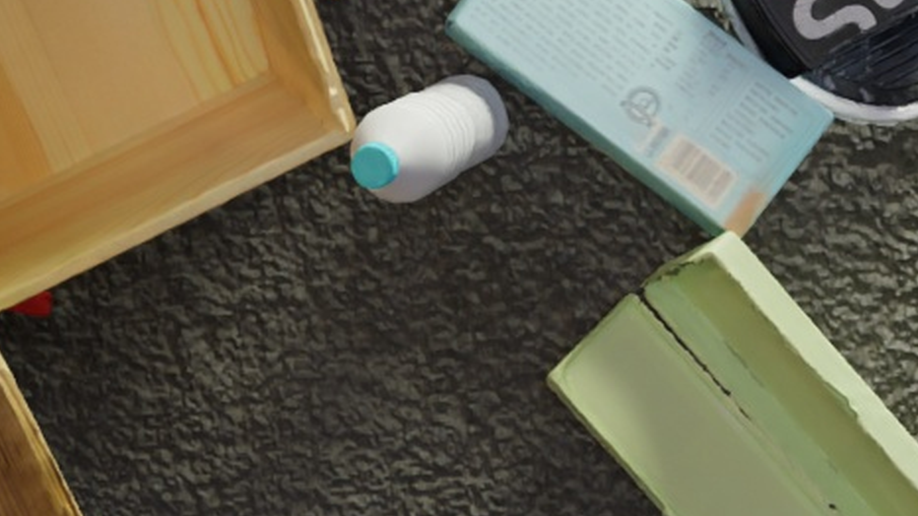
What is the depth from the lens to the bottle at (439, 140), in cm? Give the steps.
Edges: (352, 175), (505, 105)
True size across the line of sight ≈ 7.6 cm
Size in the image = √((505 − 352)² + (175 − 105)²) = 168 px
Focal length ≈ 1810 px
Distance from the camera = focal length × true size ÷ size in the image = 1810 × 7.6 ÷ 168 = 81.9 cm
